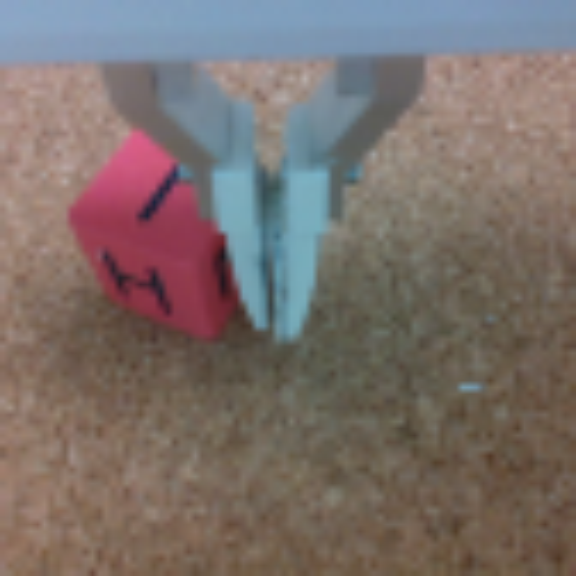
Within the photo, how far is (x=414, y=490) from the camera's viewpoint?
0.545ft

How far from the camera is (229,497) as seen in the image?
0.167 metres

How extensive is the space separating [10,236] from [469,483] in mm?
142

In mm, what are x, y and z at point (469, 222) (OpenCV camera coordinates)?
(50, -19, 206)

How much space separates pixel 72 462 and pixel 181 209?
0.066 m

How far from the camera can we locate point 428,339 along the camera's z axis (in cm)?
18.7

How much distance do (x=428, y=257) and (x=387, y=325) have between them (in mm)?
25

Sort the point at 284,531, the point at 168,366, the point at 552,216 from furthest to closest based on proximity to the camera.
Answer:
the point at 552,216
the point at 168,366
the point at 284,531

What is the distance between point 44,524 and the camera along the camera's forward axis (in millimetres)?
165

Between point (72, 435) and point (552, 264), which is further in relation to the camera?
point (552, 264)

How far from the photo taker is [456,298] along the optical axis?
19.3cm

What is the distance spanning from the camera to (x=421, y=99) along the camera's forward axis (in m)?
0.233

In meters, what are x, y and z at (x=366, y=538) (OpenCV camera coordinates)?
(0.016, 0.055, 0.161)

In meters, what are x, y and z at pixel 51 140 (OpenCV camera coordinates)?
(-0.076, -0.047, 0.228)

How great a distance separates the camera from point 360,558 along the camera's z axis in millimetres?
159

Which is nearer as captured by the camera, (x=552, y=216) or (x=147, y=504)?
(x=147, y=504)

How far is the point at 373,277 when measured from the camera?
198 millimetres

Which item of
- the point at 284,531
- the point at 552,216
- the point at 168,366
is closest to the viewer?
the point at 284,531

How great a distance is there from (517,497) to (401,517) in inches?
1.06

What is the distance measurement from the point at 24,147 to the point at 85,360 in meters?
0.081

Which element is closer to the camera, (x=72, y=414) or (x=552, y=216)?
(x=72, y=414)

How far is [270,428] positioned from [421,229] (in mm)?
73

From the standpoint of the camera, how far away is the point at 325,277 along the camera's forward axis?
198 millimetres
